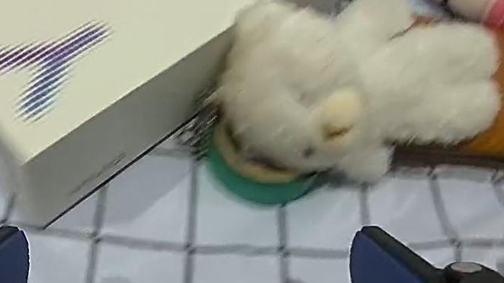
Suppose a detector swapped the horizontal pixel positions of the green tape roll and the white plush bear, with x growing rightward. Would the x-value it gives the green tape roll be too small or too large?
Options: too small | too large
too large
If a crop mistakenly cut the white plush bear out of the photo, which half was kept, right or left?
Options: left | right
left
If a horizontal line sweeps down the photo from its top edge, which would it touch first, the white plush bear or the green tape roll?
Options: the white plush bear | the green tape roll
the white plush bear
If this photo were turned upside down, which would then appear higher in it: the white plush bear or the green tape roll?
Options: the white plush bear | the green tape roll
the green tape roll
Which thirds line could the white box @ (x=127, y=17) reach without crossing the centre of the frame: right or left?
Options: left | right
left
